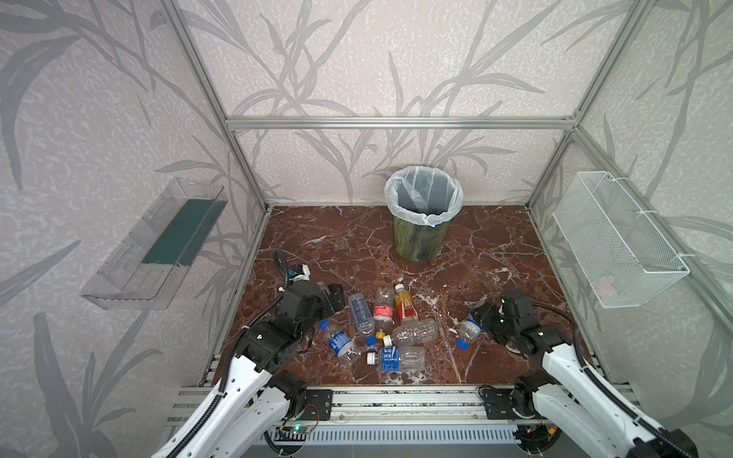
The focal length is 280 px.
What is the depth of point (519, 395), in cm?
65.8
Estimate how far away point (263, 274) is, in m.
1.020
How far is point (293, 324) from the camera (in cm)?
53.7
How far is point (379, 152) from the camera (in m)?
1.088
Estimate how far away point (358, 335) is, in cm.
87.1
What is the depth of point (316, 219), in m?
1.196
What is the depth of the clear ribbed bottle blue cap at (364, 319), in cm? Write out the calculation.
True span ≈ 17.4 cm
Opposite edges: (356, 292), (372, 346)
Span in the image = √((372 - 356)² + (346 - 292)²) = 56 px
Depth = focal length × true span / span in the image = 280 × 17.4 / 56 = 87.0 cm
